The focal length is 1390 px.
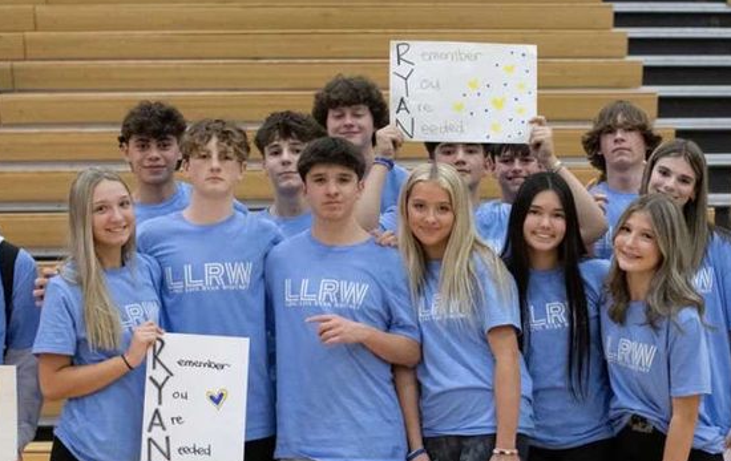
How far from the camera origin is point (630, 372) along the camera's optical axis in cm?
340

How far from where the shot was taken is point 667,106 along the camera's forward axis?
26.8 ft

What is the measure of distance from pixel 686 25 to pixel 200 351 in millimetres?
6388

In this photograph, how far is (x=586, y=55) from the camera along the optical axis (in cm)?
859

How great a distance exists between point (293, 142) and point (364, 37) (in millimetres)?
4718

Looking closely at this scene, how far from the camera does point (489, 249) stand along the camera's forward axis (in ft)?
11.3

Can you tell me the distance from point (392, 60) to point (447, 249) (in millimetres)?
825

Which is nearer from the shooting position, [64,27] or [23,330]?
[23,330]

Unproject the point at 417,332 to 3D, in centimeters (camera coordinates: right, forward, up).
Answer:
(13, 345, -25)

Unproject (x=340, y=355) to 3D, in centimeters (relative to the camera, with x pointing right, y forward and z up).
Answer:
(-6, 342, -31)

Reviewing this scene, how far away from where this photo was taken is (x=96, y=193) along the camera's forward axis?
339 centimetres

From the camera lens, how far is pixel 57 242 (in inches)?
272

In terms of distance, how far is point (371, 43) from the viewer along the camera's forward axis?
8.43m

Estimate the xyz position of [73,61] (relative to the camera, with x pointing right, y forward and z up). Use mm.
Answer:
(-1723, 8409, 998)

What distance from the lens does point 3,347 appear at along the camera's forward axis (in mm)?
3508

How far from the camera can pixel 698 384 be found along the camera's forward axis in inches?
128

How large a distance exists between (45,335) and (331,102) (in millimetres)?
1155

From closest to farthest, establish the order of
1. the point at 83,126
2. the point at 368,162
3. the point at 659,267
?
the point at 659,267 → the point at 368,162 → the point at 83,126

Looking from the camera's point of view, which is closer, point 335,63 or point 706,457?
point 706,457

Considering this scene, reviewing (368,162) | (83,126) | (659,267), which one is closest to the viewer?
(659,267)

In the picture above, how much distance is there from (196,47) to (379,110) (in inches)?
181

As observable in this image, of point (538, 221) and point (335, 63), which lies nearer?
point (538, 221)

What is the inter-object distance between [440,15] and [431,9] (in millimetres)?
82
